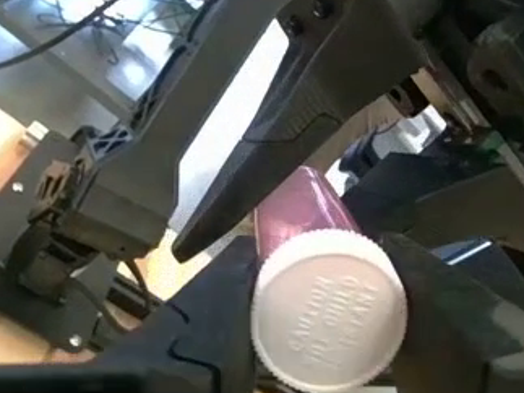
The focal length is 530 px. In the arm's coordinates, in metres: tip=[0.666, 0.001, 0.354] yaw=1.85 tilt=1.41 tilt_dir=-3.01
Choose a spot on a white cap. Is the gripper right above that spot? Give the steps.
White cap: at (328, 310)
Where the gripper would land: (313, 260)
Error right in the image ≈ -0.008 m (as if seen from straight overhead; perspective puts the point's pixel right of the landing spot)
Error up in the image ≈ -0.025 m
Image right, in the arm's axes = (cos(yaw), sin(yaw)) = (cos(1.85), sin(1.85)) = (-0.276, 0.961)
Image up, in the arm's axes = (-sin(yaw), cos(yaw)) = (-0.961, -0.276)
Move = error right * image right + error up * image up = -0.008 * (-0.276, 0.961) + (-0.025) * (-0.961, -0.276) = (0.026, -0.001) m
Target = tip + move = (0.666, 0.001) + (0.026, -0.001) = (0.692, 0.000) m
Distance to move = sqrt(0.026^2 + (-0.001)^2) = 0.026 m
Lined up (within 0.02 m)? 0.026 >= 0.02, so no
